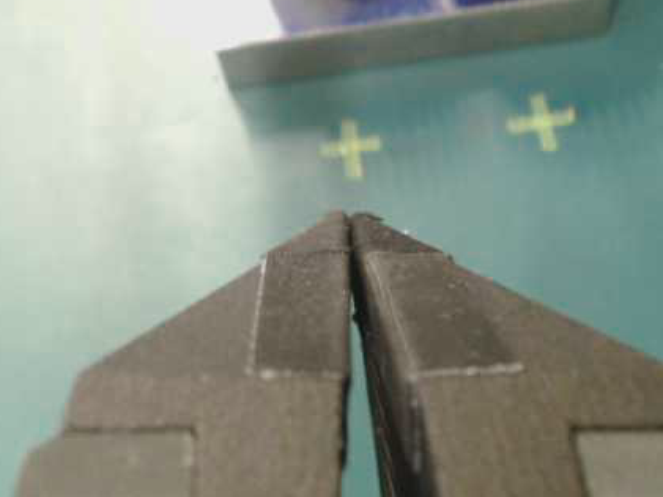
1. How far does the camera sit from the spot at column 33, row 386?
around 34.6cm
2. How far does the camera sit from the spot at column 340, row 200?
around 36.8cm
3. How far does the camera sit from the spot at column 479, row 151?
around 37.1cm
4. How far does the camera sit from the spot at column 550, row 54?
around 38.8cm
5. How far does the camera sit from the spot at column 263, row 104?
around 39.2cm
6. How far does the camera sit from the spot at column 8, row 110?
around 40.4cm
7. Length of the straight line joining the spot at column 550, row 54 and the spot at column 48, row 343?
around 21.3cm
